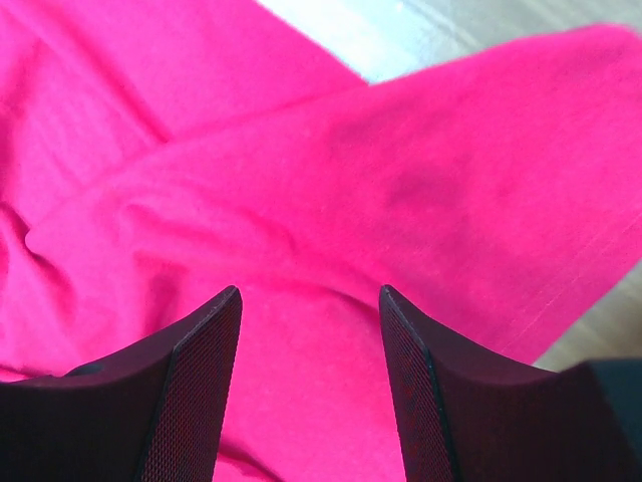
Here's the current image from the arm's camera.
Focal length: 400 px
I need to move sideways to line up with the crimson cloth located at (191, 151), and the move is 0.071 m left.
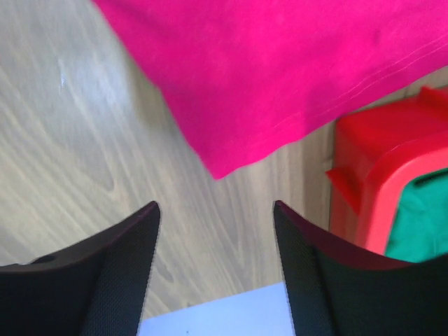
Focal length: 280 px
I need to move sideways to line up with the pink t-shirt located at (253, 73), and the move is 0.023 m right.
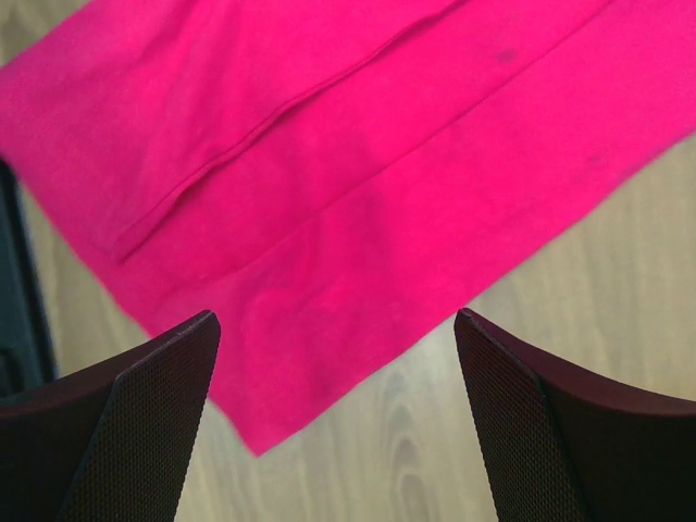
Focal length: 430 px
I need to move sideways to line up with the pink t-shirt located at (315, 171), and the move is 0.012 m left.
